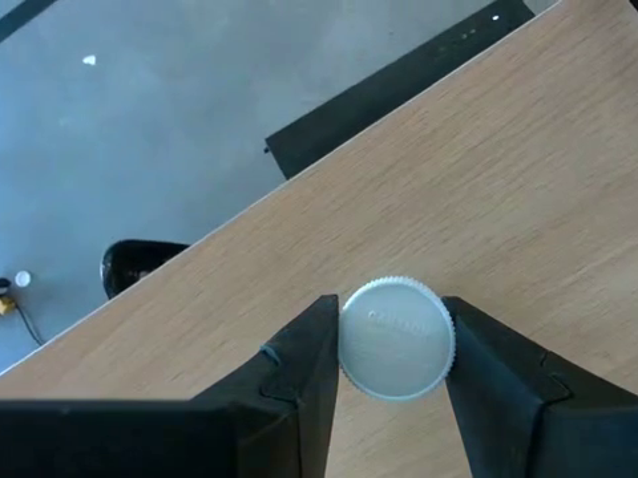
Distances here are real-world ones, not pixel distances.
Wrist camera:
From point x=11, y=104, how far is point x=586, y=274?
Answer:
Around 1.76 metres
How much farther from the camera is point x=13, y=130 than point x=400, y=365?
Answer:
Around 1.36 metres
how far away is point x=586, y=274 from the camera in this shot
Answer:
Around 0.13 metres
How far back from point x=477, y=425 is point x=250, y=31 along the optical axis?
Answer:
Around 1.17 metres
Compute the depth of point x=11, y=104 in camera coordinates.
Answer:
Around 1.46 metres
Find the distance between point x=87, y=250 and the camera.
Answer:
Around 1.33 metres
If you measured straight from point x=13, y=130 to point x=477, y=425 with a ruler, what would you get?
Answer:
Around 1.73 metres
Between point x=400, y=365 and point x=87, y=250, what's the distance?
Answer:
Around 1.42 metres
